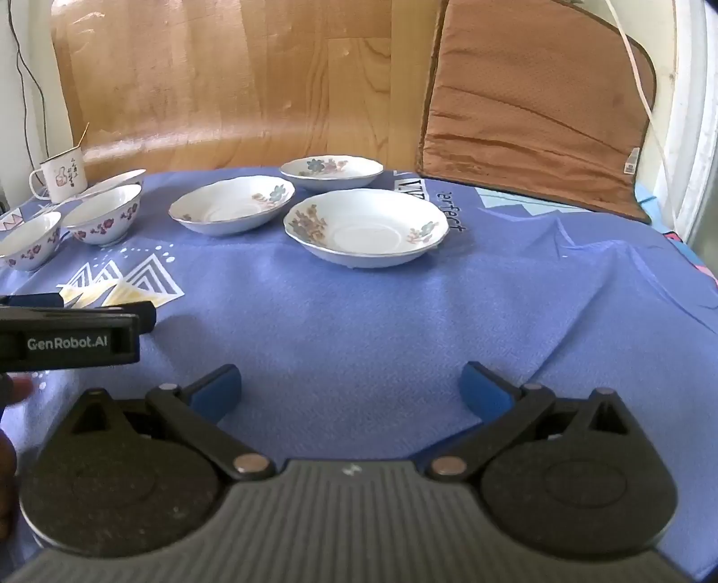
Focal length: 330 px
How far away does the point at (x=394, y=546) sit from the point where this was shot?

Around 1.4 inches.

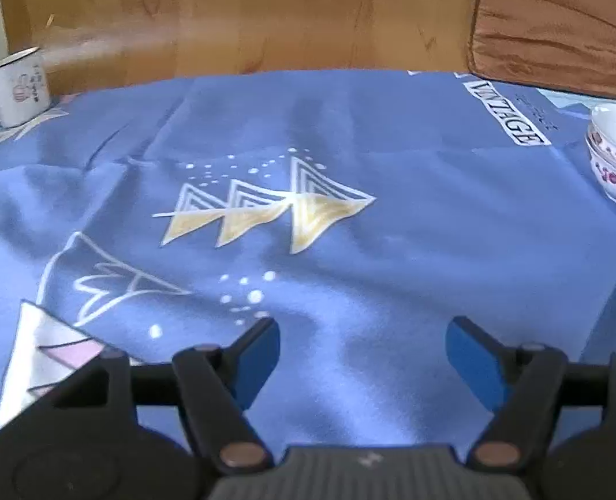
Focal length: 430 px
How far away does the point at (x=500, y=126) sit from the point where this was shot?

Around 14.1 inches.

